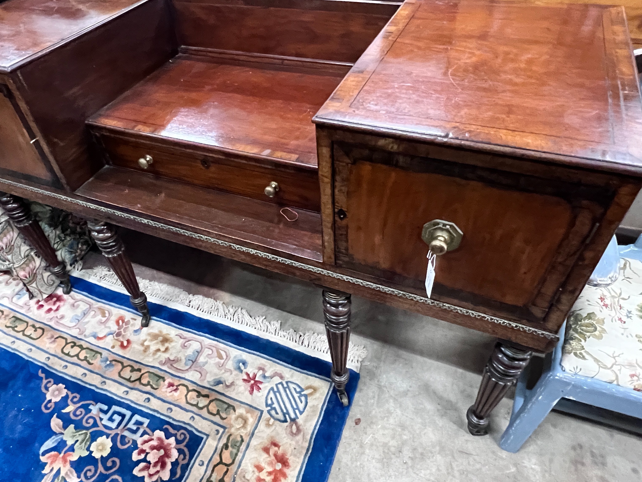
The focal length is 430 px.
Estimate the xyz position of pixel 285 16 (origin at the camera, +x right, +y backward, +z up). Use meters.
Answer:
(-0.09, -1.09, 0.57)

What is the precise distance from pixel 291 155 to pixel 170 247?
3.62 ft

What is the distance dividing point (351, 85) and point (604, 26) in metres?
0.52

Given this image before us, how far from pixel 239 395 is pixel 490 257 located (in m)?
0.91

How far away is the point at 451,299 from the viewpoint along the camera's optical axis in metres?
0.80

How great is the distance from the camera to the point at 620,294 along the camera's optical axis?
99 cm

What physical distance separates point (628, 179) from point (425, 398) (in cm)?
94

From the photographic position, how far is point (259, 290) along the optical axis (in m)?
1.62

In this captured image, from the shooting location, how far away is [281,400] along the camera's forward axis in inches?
51.1

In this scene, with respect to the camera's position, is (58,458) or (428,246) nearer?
(428,246)

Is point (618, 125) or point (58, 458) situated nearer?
point (618, 125)

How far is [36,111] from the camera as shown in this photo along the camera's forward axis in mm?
882

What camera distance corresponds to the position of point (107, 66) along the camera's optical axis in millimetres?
1024

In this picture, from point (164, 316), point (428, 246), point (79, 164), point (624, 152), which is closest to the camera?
point (624, 152)

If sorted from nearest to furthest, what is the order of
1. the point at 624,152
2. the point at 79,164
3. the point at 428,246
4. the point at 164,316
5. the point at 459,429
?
the point at 624,152 < the point at 428,246 < the point at 79,164 < the point at 459,429 < the point at 164,316

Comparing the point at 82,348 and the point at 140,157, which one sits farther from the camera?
the point at 82,348

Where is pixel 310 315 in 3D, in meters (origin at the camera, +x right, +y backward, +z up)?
(-0.04, -1.53, -0.26)

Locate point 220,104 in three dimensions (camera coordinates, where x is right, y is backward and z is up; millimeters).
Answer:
(-245, -1031, 332)

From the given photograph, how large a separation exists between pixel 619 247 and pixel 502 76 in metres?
0.65

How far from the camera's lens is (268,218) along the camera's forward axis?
37.6 inches

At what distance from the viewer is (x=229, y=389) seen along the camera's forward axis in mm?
1324

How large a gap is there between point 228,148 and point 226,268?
2.89ft

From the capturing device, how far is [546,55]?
2.44 feet
